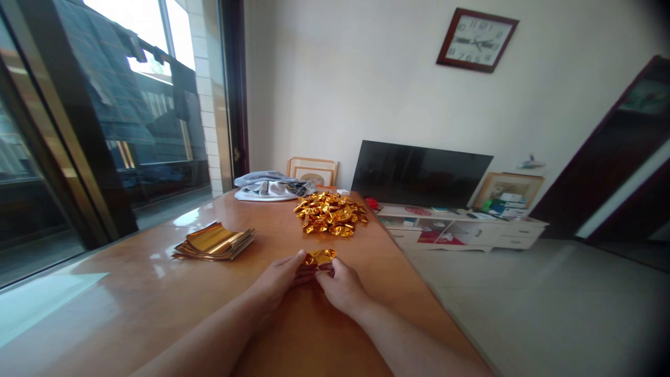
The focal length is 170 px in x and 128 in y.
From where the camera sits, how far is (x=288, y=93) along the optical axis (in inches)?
50.56

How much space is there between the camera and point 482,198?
200.8cm

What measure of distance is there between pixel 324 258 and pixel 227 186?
4.747 ft

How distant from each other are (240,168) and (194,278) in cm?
131.8

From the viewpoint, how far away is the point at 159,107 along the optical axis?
10.714ft

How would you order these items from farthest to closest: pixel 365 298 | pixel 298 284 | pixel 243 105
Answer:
pixel 243 105
pixel 298 284
pixel 365 298

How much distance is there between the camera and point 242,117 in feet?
4.114

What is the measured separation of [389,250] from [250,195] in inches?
30.37

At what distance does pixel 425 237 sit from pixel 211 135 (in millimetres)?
2306

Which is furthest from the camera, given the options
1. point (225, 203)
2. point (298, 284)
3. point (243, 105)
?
point (225, 203)

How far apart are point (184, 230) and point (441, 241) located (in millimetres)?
2122

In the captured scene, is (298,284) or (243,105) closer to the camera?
(298,284)

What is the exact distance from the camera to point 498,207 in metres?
1.928

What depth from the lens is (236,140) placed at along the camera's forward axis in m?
1.286

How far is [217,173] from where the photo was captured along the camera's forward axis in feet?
4.743

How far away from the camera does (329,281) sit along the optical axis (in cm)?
31.1

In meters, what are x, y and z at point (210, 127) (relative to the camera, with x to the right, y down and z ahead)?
(-0.944, -0.660, 1.257)

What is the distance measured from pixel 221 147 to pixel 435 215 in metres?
2.074

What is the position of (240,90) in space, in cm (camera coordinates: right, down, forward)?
(-67.0, -96.1, 117.3)

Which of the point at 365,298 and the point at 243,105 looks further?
the point at 243,105

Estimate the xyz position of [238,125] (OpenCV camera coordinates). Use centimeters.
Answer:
(-73.4, -67.2, 125.1)

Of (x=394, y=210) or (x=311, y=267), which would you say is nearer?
(x=311, y=267)

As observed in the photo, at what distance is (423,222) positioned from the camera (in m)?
1.978
